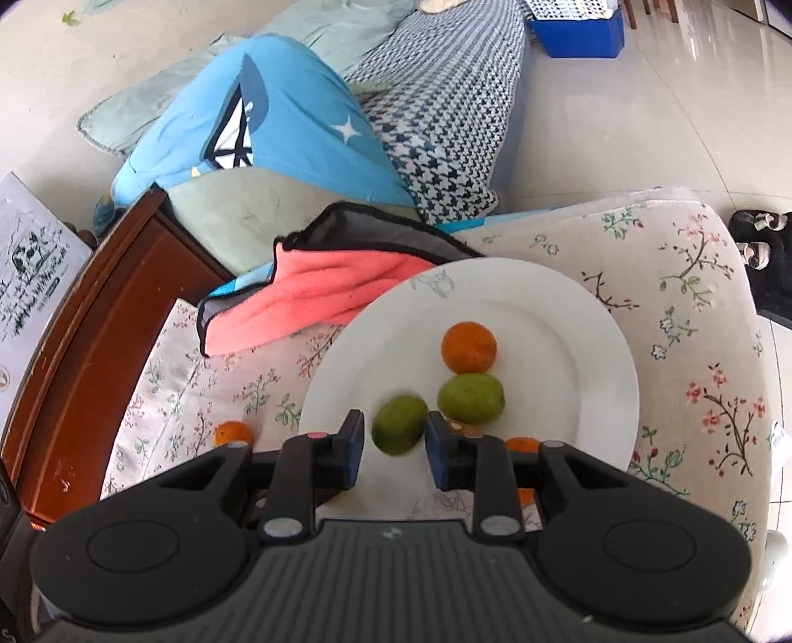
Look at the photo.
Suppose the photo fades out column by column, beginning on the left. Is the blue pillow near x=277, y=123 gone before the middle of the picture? Yes.
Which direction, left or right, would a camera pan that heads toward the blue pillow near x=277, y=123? Left.
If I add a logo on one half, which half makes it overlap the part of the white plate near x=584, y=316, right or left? Right.
